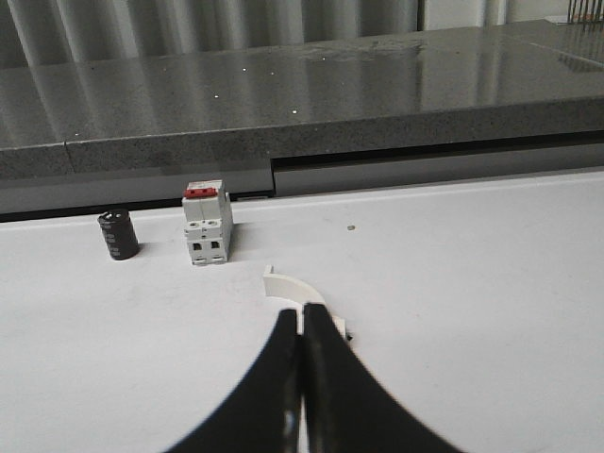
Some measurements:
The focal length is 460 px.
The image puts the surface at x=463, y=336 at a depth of 35.2 centimeters.
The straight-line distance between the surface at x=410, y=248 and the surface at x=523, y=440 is 21.1 centimeters.
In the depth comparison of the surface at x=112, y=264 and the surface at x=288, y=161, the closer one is the surface at x=112, y=264.
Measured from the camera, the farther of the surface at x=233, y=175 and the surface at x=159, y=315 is the surface at x=233, y=175.
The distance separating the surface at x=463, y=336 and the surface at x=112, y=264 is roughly 34.1 centimeters.
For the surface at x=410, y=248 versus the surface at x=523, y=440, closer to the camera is the surface at x=523, y=440.
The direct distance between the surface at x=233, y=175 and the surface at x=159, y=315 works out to 21.3 centimeters.
